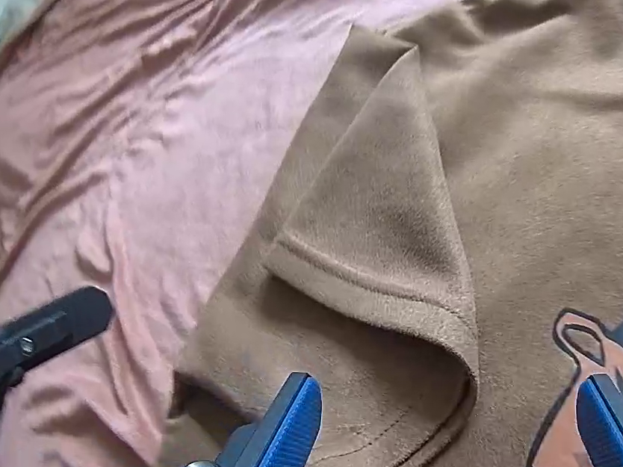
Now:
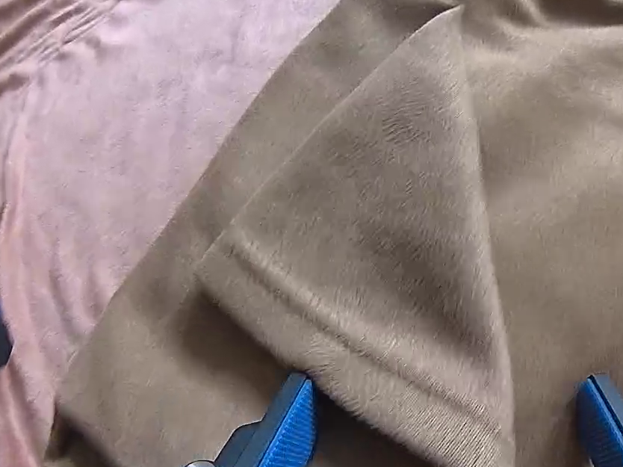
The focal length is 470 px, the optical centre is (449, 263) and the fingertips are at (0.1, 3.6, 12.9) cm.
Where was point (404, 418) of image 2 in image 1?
[403, 319]
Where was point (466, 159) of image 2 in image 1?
[427, 153]
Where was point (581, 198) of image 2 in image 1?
[518, 157]
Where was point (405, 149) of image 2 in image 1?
[387, 156]
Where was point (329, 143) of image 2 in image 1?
[337, 165]
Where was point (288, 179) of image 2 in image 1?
[315, 193]
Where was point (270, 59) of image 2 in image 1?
[295, 119]
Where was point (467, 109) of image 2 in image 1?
[426, 119]
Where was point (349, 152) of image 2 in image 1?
[351, 167]
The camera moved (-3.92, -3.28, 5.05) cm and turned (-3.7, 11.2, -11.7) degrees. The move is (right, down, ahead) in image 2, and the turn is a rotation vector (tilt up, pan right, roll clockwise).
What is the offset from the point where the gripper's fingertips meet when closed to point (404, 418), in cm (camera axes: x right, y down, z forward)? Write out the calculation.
Match in image 1: (403, 319)
Lens distortion: small
Corrected for the turn = (403, 319) rotated by (3.7, -11.2, 11.7) degrees = (300, 270)
Shift in y = 270 - 418 = -148 px
Pixels from centre = 270 - 263 = 7 px
Depth = (focal length · move down - pixels from centre · move ahead) / shift = (470 · (-3.28) - 7 · 5.05) / (-148) = (-1541.6 - 35.35) / (-148) = -1576.95 / (-148) = 10.7 cm
Right of the camera ≈ -1.1 cm
Down from the camera ≈ 3.7 cm
From the fingertips = (right, down, depth) - fingertips = (-1.1, 3.7, 10.7) - (0.1, 3.6, 12.9) = (-1.2, 0.1, -2.2) cm
Would the fingertips close on that exact spot? yes
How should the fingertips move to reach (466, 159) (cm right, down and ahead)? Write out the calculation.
Match in image 1: (427, 153)
Lens distortion: small
Corrected for the turn = (427, 153) rotated by (3.7, -11.2, 11.7) degrees = (360, 106)
Shift in x = 360 - 466 = -106 px
Pixels from centre = 360 - 449 = -89 px
Depth = (focal length · move right - pixels from centre · move ahead) / shift = (470 · (-3.92) - (-89) · 5.05) / (-106) = (-1842.4 - (-449.45)) / (-106) = -1392.95 / (-106) = 13.1 cm
Right of the camera = (x - centre x) · depth / focal length = (466 - 449) · 13.1 / 470 = 0.5 cm
Down from the camera = (y - centre y) · depth / focal length = (159 - 263) · 13.1 / 470 = -2.9 cm
From the fingertips = (right, down, depth) - fingertips = (0.5, -2.9, 13.1) - (0.1, 3.6, 12.9) = (0.4, -6.5, 0.2) cm
Would the fingertips close on that exact spot? no
